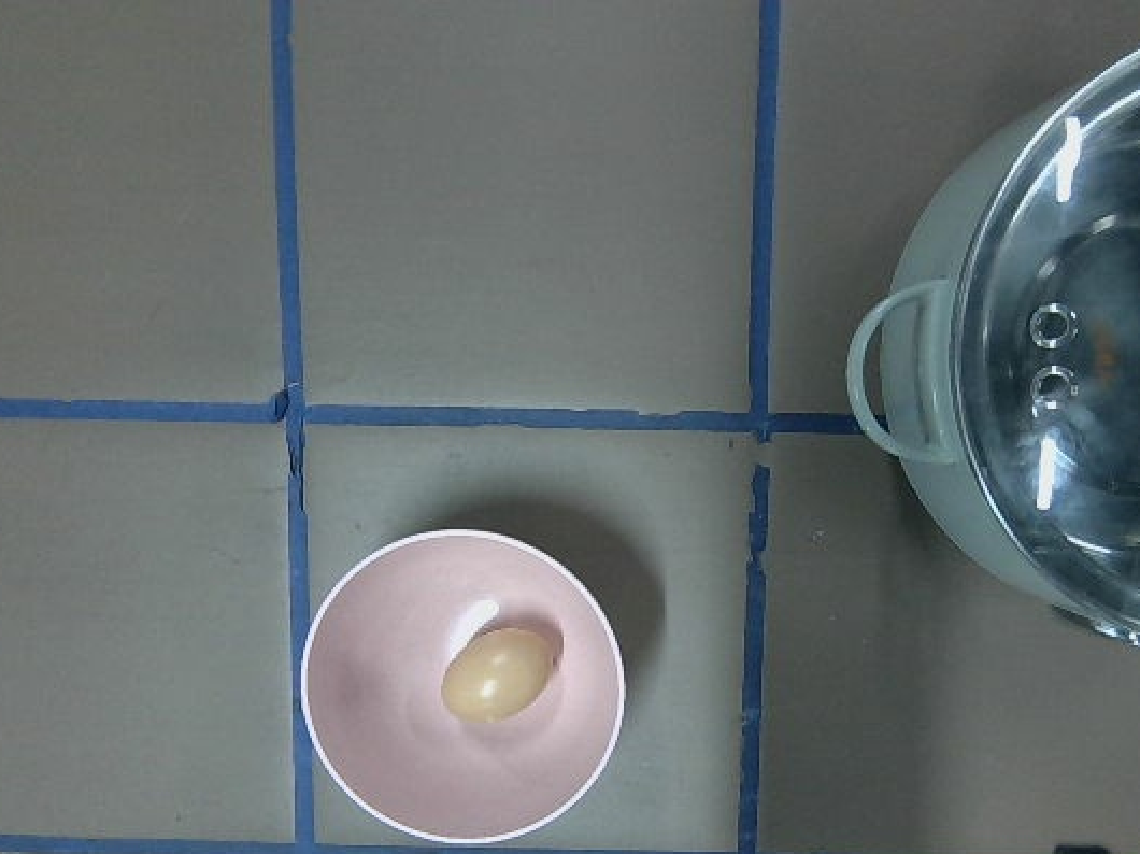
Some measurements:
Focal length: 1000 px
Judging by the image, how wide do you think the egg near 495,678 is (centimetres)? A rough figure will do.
approx. 6 centimetres
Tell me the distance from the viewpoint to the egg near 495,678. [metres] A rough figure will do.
approx. 0.49 metres
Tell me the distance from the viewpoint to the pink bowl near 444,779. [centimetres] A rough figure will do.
approx. 51 centimetres
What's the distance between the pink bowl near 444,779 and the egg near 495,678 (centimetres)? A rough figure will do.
approx. 6 centimetres
